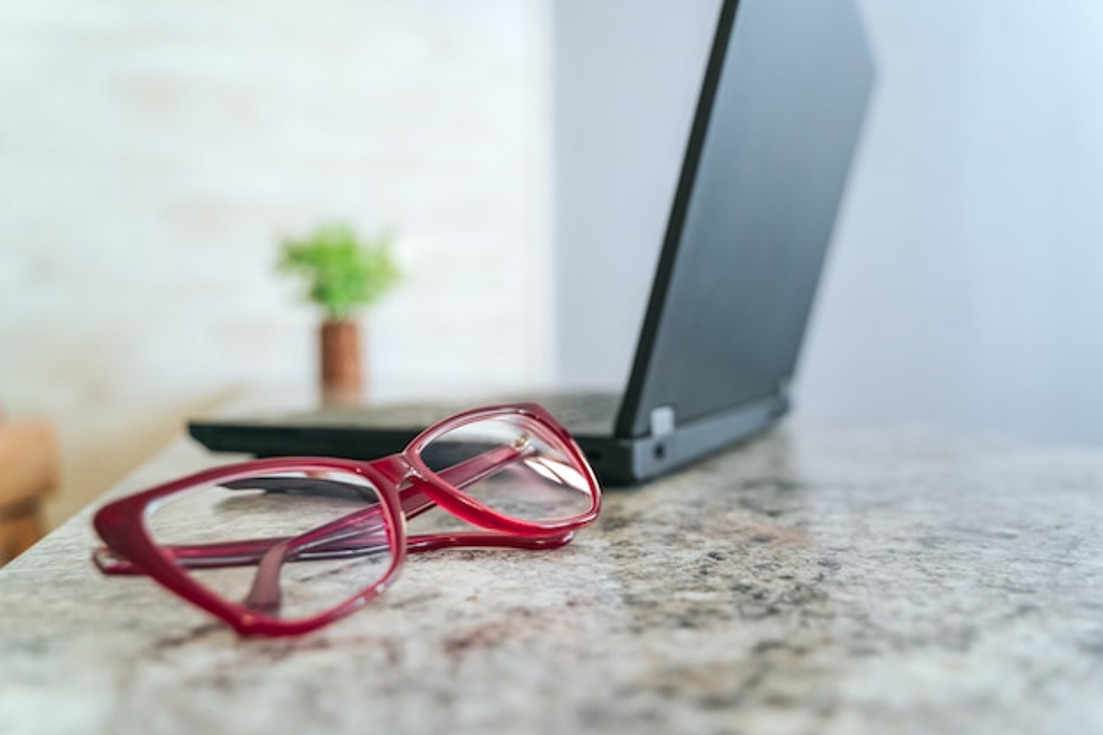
the eyeglasses frame seen at (393, 506) depth value: 15.7 inches
length estimate for the eyeglasses lens seen at (279, 540): 2.4 inches
distance from the eyeglasses lens seen at (279, 540) to the red eyeglasses seen at (347, 517): 0.8 inches
